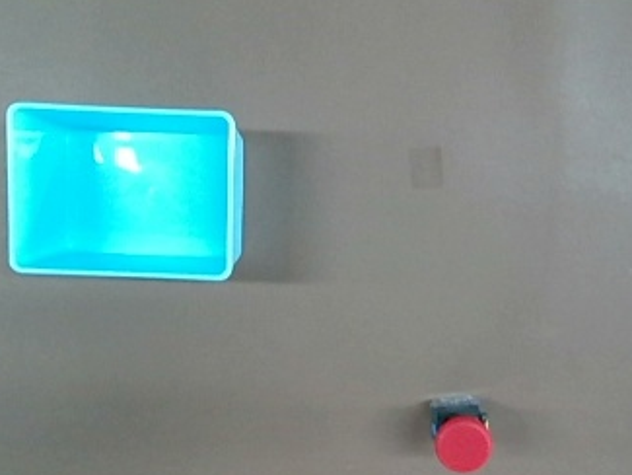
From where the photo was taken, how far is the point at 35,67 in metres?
0.58

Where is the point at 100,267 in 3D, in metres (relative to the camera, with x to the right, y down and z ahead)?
(-0.145, 0.021, 0.532)

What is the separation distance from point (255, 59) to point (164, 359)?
232 mm

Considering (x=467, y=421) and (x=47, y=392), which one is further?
(x=47, y=392)

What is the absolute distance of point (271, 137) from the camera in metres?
0.57

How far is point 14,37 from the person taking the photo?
57.9cm

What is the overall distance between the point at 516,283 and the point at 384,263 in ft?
0.33

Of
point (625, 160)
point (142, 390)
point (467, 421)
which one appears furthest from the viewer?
point (142, 390)

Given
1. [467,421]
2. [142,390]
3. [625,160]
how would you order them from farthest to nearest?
[142,390] → [625,160] → [467,421]

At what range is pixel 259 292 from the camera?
573 mm

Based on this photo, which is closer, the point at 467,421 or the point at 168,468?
the point at 467,421

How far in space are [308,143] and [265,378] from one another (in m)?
0.18

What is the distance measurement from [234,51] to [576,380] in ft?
1.16

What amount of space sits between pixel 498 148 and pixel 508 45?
75 mm

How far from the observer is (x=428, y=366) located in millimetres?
565

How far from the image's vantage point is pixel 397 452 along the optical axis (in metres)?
0.57

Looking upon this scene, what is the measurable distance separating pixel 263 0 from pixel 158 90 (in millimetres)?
100

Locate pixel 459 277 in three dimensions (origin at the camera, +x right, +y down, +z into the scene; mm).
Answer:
(109, 30, 560)

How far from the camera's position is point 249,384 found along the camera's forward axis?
1.891 ft

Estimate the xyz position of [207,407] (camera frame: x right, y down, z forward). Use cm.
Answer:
(-8.2, 13.0, 58.0)

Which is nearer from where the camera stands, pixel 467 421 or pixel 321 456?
pixel 467 421

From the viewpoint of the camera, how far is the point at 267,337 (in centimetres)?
57.4

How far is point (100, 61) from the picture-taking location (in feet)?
1.88
